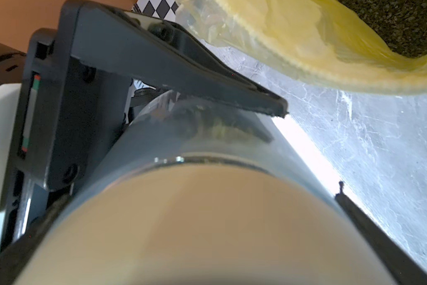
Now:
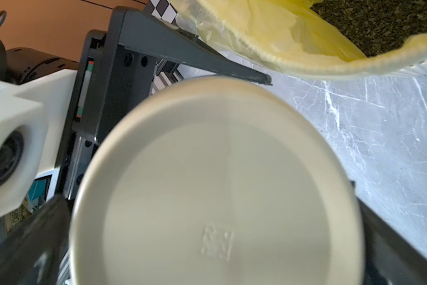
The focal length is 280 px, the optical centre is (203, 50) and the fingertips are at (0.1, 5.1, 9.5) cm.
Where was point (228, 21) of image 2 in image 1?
[241, 16]
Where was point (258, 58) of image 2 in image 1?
[278, 63]
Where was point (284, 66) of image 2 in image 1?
[312, 75]
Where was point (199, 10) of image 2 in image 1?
[206, 0]
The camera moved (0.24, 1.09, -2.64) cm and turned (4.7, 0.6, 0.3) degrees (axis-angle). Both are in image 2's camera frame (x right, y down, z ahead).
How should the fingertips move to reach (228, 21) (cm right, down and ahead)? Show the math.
Same point in image 1: (241, 16)
Lens distortion: small
Without the rotation = (241, 16) rotated by (-4.7, -0.6, -0.3) degrees = (238, 39)
Shift in y = 39 - 21 = 18 px
Pixels from centre = 39 - 50 = -11 px
Depth = (focal length * move down - pixels from centre * move ahead) / shift = (280 * 1.09 - (-11) * (-2.64)) / 18 = (305.2 - 29.04) / 18 = 276.16 / 18 = 15.3 cm
Right of the camera = (x - centre x) * depth / focal length = (228 - 203) * 15.3 / 280 = 1.4 cm
Down from the camera = (y - centre y) * depth / focal length = (21 - 50) * 15.3 / 280 = -1.6 cm
From the fingertips = (right, down, depth) - fingertips = (1.4, -1.6, 15.3) - (0.1, 5.1, 9.5) = (1.3, -6.7, 5.8) cm
Between the fingers? no
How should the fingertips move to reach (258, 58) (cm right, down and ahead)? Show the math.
Same point in image 1: (278, 63)
Lens distortion: small
Without the rotation = (278, 63) rotated by (-4.7, -0.6, -0.3) degrees = (276, 86)
Shift in y = 86 - 58 = 28 px
Pixels from centre = 86 - 50 = 36 px
Depth = (focal length * move down - pixels from centre * move ahead) / shift = (280 * 1.09 - 36 * (-2.64)) / 28 = (305.2 - (-95.04)) / 28 = 400.24 / 28 = 14.3 cm
Right of the camera = (x - centre x) * depth / focal length = (258 - 203) * 14.3 / 280 = 2.8 cm
Down from the camera = (y - centre y) * depth / focal length = (58 - 50) * 14.3 / 280 = 0.4 cm
From the fingertips = (right, down, depth) - fingertips = (2.8, 0.4, 14.3) - (0.1, 5.1, 9.5) = (2.7, -4.7, 4.8) cm
Between the fingers? no
